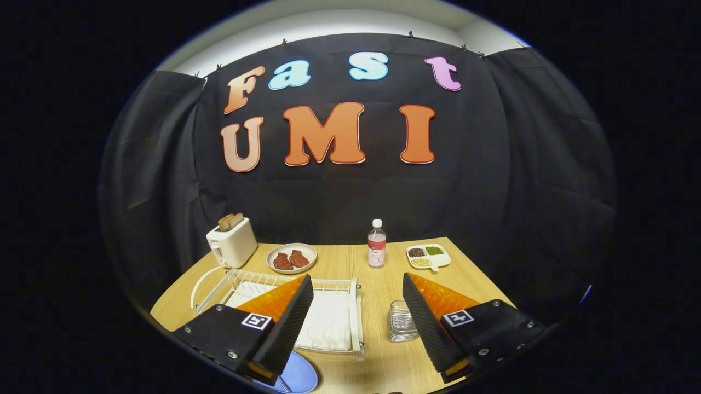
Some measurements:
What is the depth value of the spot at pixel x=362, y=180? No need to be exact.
29 inches
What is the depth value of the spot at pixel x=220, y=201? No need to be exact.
31 inches
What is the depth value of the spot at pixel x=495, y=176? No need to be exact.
26 inches
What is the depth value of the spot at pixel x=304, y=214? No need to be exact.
31 inches
